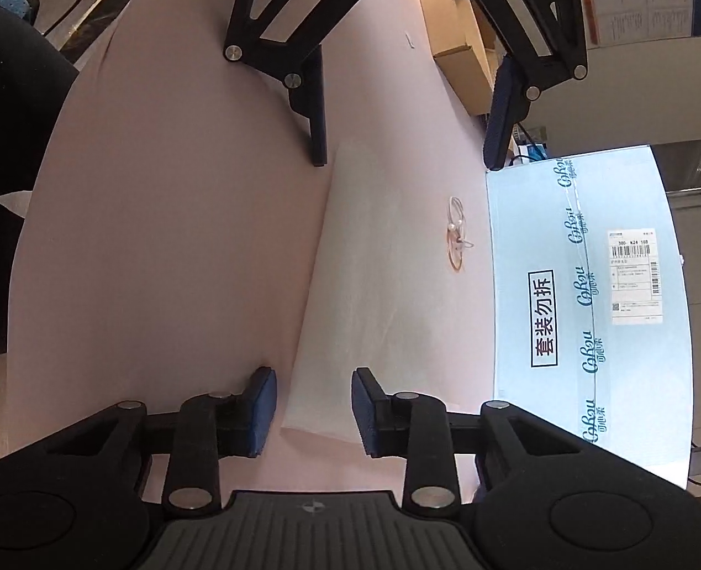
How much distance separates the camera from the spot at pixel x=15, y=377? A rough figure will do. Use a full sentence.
The spot at pixel x=15, y=377 has a depth from the camera of 8 cm.
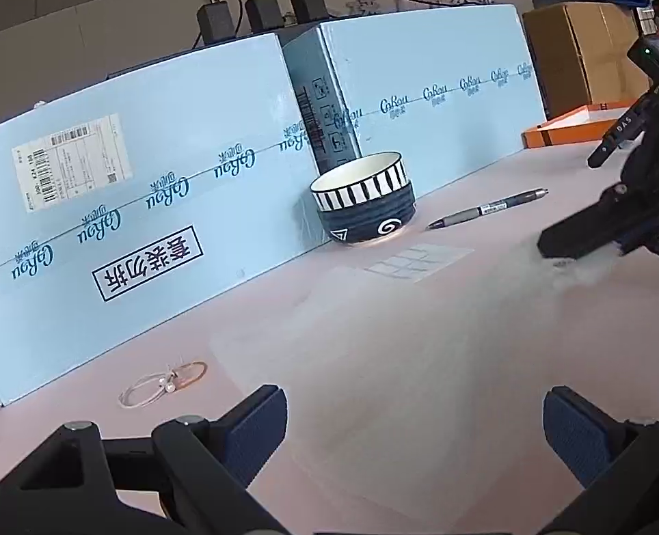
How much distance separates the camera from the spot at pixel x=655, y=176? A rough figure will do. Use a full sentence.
The spot at pixel x=655, y=176 has a depth from the camera of 16 cm.
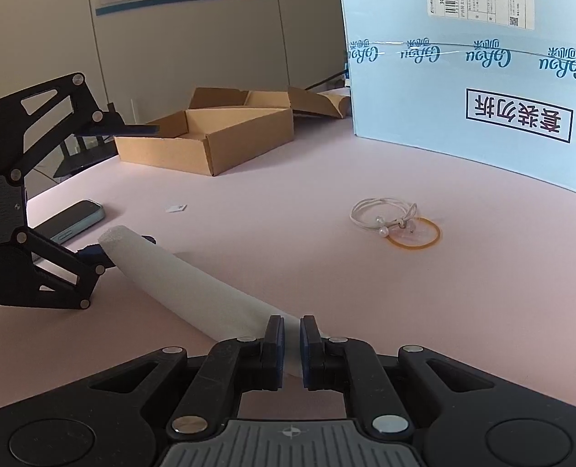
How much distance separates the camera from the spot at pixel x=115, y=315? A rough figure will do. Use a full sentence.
The spot at pixel x=115, y=315 has a depth from the camera of 20 cm.
